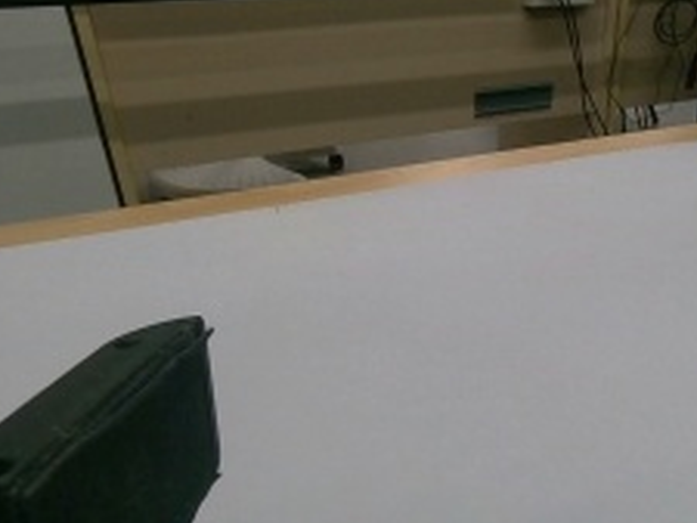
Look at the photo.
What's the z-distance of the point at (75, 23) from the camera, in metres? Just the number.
1.324
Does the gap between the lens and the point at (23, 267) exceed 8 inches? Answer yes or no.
Yes.
